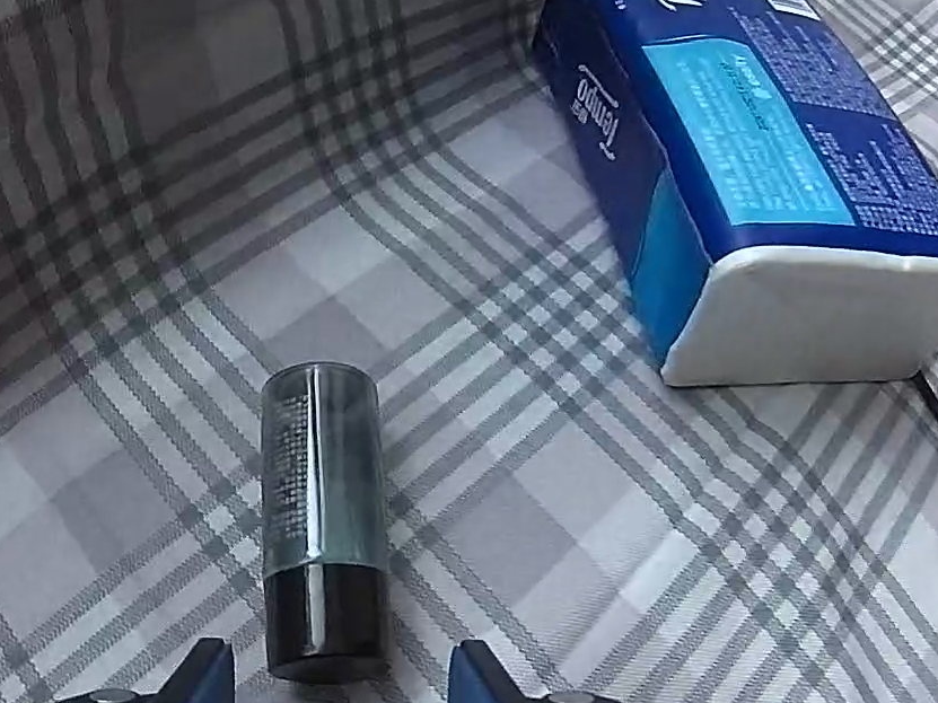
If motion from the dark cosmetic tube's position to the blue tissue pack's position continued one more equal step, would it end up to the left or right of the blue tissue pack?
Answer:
right
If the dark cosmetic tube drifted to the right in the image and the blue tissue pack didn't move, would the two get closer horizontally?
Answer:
yes
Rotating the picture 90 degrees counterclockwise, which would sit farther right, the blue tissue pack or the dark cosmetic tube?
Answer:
the dark cosmetic tube
